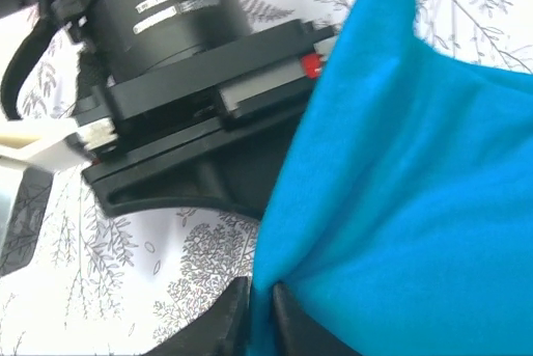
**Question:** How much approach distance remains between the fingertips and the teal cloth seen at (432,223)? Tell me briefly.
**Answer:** Approx. 1.1 inches.

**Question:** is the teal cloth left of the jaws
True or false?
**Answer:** False

